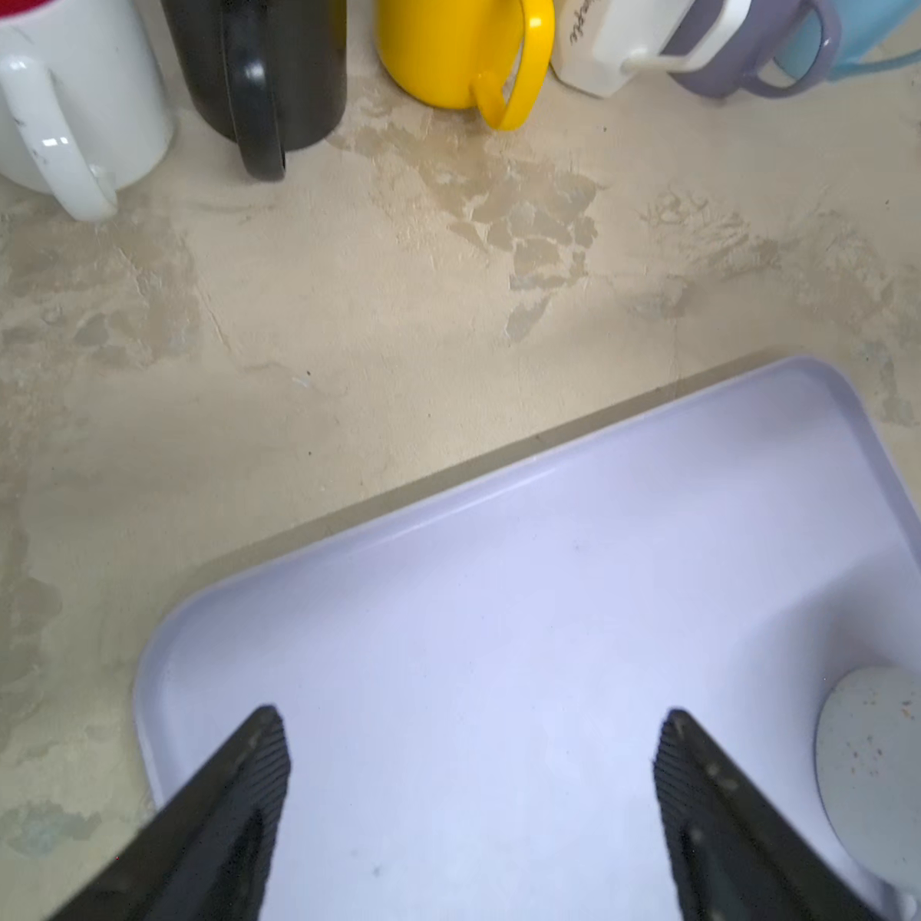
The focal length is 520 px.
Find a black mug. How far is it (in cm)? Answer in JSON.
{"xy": [262, 52], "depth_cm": 19.3}
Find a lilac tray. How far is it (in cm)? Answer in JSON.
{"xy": [698, 561], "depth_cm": 26.1}
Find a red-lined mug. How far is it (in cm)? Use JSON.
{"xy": [42, 78], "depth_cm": 17.6}
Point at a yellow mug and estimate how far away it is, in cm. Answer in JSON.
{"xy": [447, 43], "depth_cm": 25.5}
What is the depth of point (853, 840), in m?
0.23
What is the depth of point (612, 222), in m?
0.31
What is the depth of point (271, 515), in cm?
22.2
